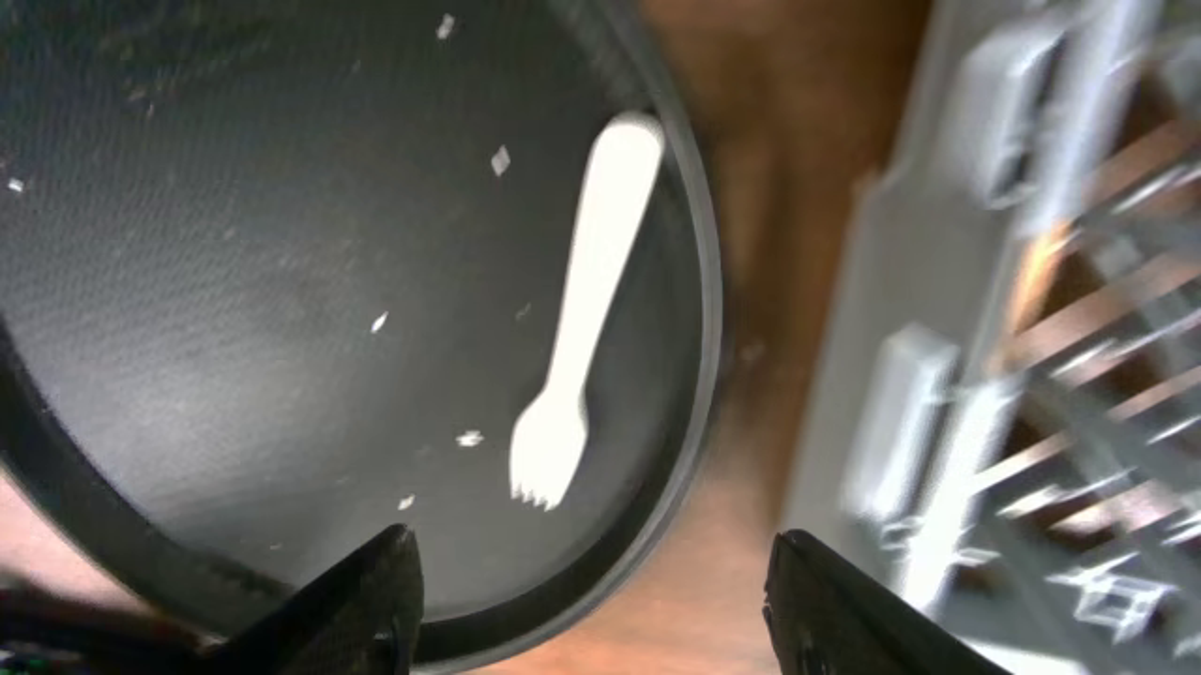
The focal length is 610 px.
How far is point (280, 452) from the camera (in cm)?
29.4
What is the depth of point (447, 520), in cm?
28.6
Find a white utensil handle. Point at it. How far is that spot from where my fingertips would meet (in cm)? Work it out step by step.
Where the fingertips would meet: at (593, 559), depth ≈ 9.5 cm
White utensil handle: at (627, 149), depth ≈ 21.5 cm
Forward = object depth - fingertip depth = 21.5 - 9.5 = 12.0 cm
Right of the fingertips ≈ 1.2 cm
Down from the fingertips ≈ -10.0 cm
Total distance = sqrt(forward^2 + right^2 + down^2) = sqrt(12.0^2 + 1.2^2 + (-10.0)^2) = 15.7 cm
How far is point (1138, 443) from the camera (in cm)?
21.4
